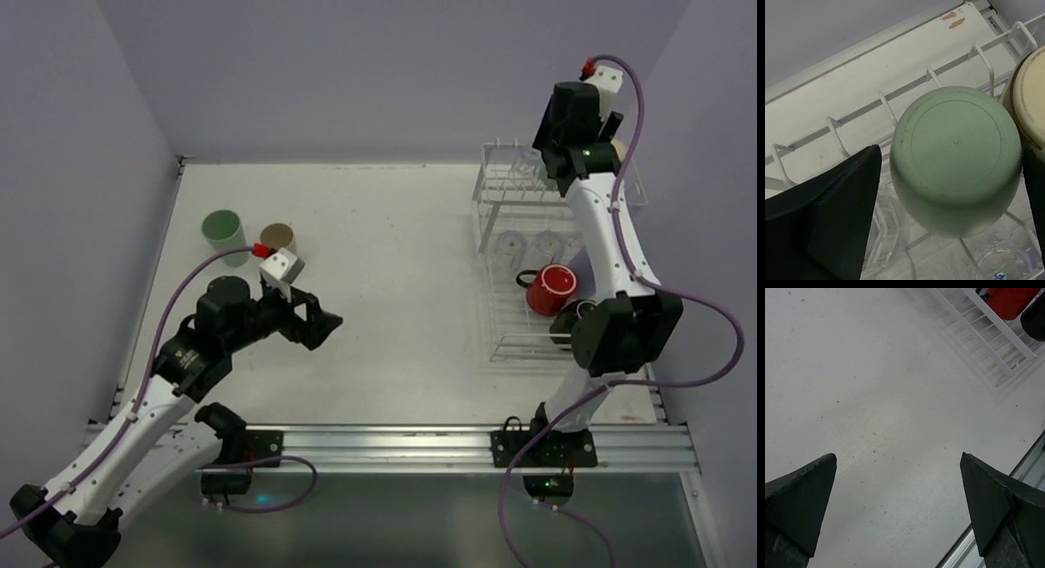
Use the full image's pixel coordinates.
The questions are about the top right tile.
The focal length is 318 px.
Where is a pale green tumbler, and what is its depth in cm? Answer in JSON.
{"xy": [957, 150], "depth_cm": 13.3}
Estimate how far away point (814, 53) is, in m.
0.483
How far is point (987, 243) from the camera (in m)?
0.310
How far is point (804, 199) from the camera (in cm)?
8.2
